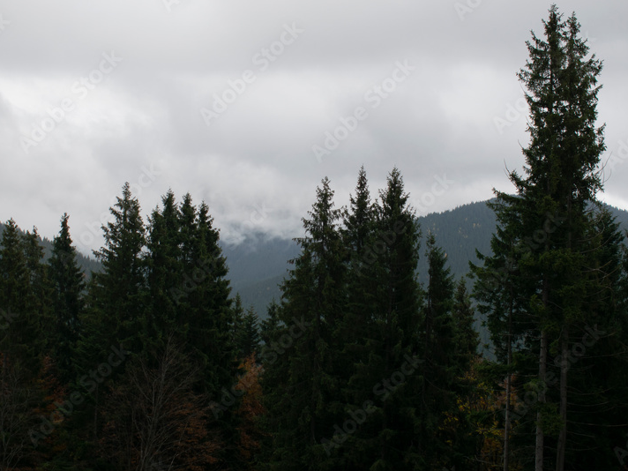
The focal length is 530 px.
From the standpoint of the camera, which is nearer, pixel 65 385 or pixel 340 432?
pixel 340 432

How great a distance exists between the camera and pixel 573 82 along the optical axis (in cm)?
1605

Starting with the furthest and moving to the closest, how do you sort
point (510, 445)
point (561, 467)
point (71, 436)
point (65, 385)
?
point (65, 385)
point (71, 436)
point (510, 445)
point (561, 467)

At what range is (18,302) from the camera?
3267 cm

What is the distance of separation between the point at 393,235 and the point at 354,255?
278cm

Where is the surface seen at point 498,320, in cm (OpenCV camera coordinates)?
(628, 291, 1794)

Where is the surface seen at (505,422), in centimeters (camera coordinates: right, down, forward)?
(706, 692, 1932)

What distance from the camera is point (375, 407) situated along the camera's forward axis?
22.2 m

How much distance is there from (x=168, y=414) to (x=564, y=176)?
57.1ft

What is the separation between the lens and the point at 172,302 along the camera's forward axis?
92.3 feet

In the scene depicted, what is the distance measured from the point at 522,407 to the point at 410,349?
559 centimetres

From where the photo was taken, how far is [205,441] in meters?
25.0

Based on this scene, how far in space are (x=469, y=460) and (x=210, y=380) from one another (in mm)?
13919

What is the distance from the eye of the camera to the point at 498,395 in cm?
2183

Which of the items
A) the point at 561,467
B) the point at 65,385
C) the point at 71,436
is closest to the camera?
the point at 561,467

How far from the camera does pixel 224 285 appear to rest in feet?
105

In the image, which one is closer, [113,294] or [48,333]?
[113,294]

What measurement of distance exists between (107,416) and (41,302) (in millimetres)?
16860

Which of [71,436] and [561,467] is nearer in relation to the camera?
[561,467]

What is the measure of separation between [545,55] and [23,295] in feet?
105

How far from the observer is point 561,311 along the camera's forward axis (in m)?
16.1

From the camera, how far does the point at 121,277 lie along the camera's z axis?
94.7 feet

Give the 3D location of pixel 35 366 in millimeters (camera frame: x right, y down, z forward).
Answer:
(-17285, 8146, 32019)
